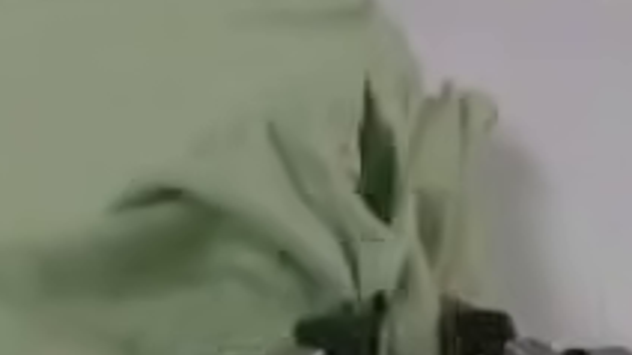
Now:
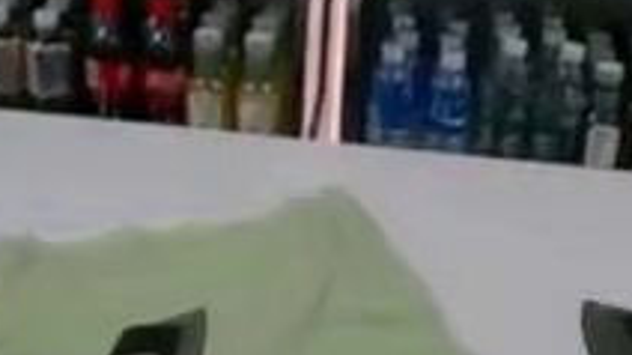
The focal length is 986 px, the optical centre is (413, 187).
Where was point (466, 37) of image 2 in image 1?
out of view
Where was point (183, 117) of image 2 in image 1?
out of view
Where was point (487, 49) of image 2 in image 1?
out of view
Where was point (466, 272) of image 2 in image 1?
out of view
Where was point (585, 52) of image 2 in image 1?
out of view
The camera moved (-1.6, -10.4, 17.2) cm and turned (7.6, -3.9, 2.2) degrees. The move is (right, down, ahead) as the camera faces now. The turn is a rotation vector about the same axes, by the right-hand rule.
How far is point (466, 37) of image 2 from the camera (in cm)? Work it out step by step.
Match in image 1: out of view, so can't triangulate
Depth by eye ≈ 149.7 cm
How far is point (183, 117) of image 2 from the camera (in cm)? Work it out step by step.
Match in image 1: out of view, so can't triangulate
Depth by eye ≈ 141.9 cm
